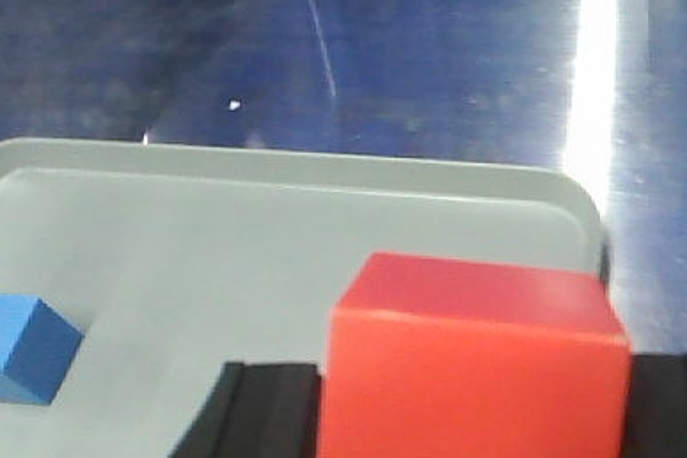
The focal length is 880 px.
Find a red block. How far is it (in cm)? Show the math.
Pixel: (474, 386)
Edges: (320, 416), (618, 452)
Size in the image = sqrt((618 - 320)^2 + (452 - 416)^2) = 300 px
Real size: about 3.3 cm
Depth = focal length * real size / size in the image = 880 * 3.3 / 300 = 9.7 cm
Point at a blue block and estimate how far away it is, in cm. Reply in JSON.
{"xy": [9, 347], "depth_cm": 36.1}
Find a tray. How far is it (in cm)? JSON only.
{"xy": [196, 258], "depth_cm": 41.6}
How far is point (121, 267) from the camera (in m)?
0.423
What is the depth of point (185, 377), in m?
0.377
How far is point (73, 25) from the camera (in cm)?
56.7
